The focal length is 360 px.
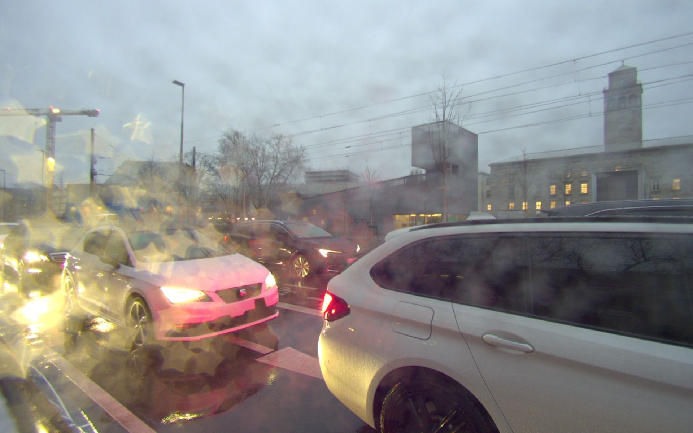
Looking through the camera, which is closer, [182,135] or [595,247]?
[595,247]

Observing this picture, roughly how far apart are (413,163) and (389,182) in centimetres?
414

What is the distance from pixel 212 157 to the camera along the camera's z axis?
63532 millimetres

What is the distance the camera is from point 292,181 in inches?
3074

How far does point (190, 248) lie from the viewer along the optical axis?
6.11 meters

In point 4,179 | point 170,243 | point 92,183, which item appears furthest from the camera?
point 4,179

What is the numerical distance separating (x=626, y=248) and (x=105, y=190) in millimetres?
35919

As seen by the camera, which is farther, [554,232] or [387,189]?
[387,189]

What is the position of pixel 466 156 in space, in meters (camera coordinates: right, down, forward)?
(16.36, -7.47, 46.81)

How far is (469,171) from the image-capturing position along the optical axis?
47150mm

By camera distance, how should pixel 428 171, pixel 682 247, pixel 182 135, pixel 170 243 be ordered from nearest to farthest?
pixel 682 247 → pixel 170 243 → pixel 182 135 → pixel 428 171

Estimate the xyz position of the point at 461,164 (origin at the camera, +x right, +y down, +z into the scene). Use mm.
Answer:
(15242, -6221, 45527)

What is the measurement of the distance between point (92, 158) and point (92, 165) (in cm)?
69

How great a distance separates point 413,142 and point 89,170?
3492cm

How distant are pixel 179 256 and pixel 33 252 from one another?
18.6ft

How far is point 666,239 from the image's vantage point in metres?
1.51

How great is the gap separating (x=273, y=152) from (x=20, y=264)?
70407 mm

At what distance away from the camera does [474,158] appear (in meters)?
48.5

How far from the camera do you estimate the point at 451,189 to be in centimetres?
4327

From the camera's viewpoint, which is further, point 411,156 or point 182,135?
point 411,156

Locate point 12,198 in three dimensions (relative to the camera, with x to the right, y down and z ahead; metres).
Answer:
(-44.71, -2.26, 49.00)

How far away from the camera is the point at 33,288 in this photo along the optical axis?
28.3 feet

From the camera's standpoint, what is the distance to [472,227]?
2.01 meters
